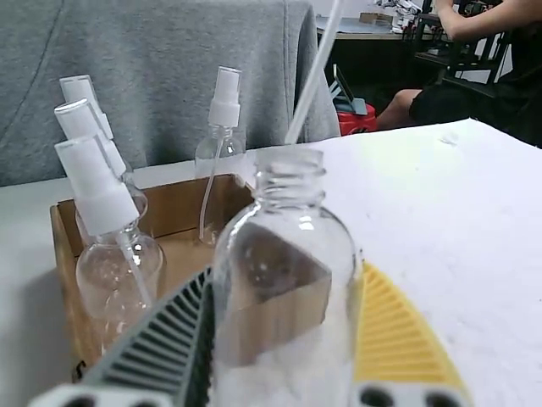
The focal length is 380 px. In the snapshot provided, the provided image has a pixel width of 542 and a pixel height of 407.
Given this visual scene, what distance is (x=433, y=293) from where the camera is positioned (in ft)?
1.117

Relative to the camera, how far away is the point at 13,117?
1.436ft

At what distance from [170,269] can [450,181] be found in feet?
1.260

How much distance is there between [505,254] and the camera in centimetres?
38.6

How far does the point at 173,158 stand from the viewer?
0.549m

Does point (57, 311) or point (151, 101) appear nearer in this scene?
point (57, 311)

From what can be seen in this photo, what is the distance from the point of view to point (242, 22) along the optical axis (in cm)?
48.5

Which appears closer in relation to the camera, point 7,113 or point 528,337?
point 528,337

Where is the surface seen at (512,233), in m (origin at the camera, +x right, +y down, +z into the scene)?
(0.259, 0.032, 0.418)

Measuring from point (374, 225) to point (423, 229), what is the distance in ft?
0.170

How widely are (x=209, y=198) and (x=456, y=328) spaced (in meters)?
0.242

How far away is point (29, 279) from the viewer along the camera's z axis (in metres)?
0.341

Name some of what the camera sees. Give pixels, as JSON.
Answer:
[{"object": "thin white dip tube", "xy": [309, 80]}, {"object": "cardboard box", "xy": [64, 245]}, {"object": "uncapped clear bottle", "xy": [284, 272]}]

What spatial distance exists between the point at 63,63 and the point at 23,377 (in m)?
0.327

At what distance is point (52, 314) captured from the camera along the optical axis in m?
0.307

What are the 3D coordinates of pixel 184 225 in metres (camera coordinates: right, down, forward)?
(-0.092, 0.021, 0.390)

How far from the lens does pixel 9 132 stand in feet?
1.464

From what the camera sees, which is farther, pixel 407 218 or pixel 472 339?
pixel 407 218
